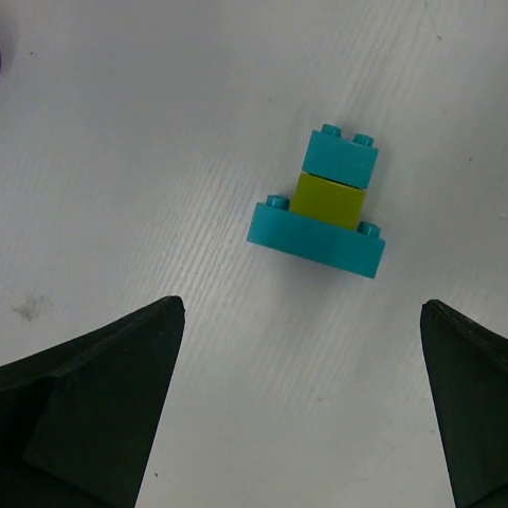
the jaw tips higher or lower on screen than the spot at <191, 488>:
Higher
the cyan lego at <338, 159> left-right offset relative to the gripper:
Right by 1.6 cm
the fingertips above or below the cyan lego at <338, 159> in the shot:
Below
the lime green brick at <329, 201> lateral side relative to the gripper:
Right
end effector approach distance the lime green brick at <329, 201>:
6.2 cm
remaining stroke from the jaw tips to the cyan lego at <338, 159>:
7.4 cm
